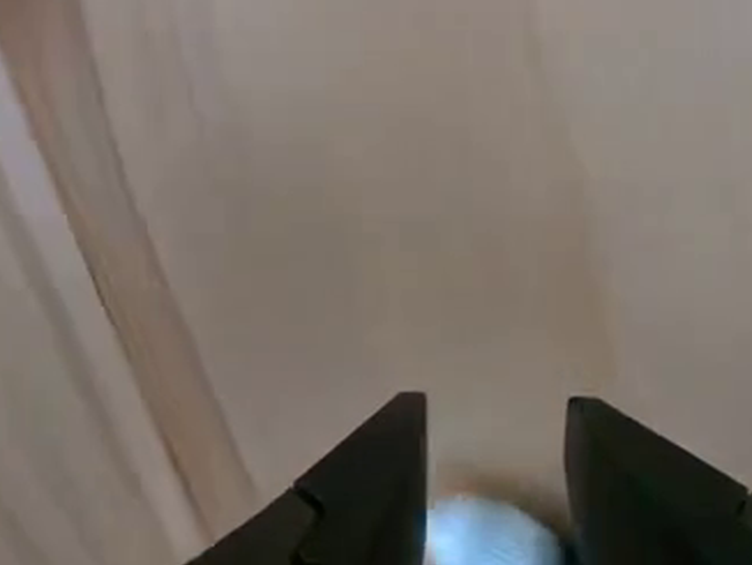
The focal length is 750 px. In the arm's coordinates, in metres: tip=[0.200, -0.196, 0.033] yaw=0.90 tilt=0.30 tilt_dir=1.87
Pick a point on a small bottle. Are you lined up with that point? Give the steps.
Small bottle: at (494, 554)
Where the gripper would land: (460, 383)
Offset right in the image ≈ 0.005 m
Offset up in the image ≈ -0.033 m
Image right, in the arm's axes = (cos(yaw), sin(yaw)) = (cos(0.90), sin(0.90)) = (0.622, 0.783)
Image up, in the arm's axes = (-sin(yaw), cos(yaw)) = (-0.783, 0.622)
Move = offset right × image right + offset up × image up = 0.005 × (0.622, 0.783) + (-0.033) × (-0.783, 0.622) = (0.029, -0.017) m
Target = tip + move = (0.200, -0.196) + (0.029, -0.017) = (0.229, -0.213) m
Distance to move = √(0.029² + (-0.017)²) = 0.034 m
Lined up (within 0.02 m)? 0.034 ≥ 0.02, so no
